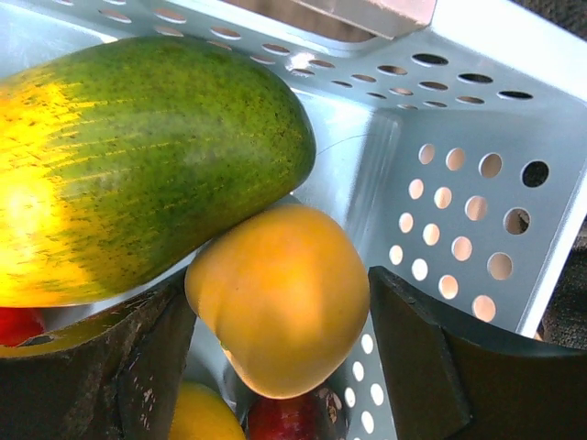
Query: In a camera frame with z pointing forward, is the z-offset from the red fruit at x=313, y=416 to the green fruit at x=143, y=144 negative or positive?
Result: negative
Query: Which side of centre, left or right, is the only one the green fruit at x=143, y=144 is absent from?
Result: right
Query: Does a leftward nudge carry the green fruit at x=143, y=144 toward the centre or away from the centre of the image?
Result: away from the centre
